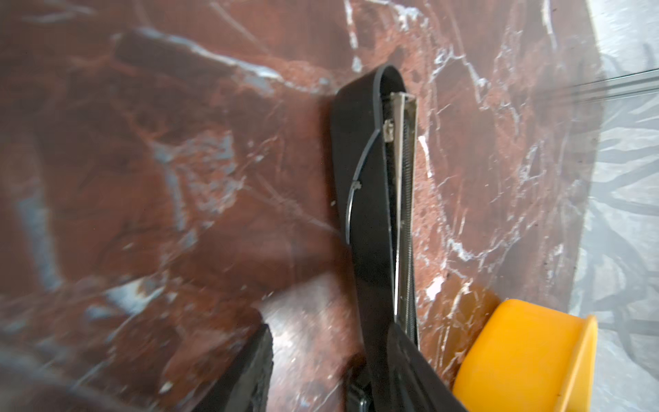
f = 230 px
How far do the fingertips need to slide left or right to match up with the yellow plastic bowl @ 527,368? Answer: 6.1 in to the right
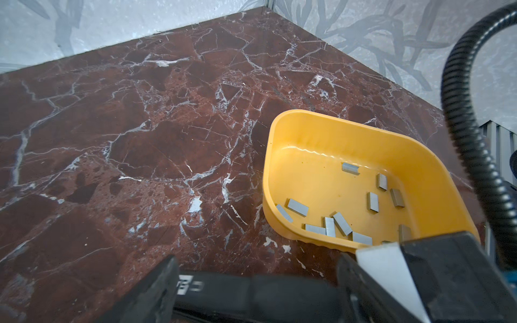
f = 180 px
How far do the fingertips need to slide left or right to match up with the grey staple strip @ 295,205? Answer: 2.1 in to the right
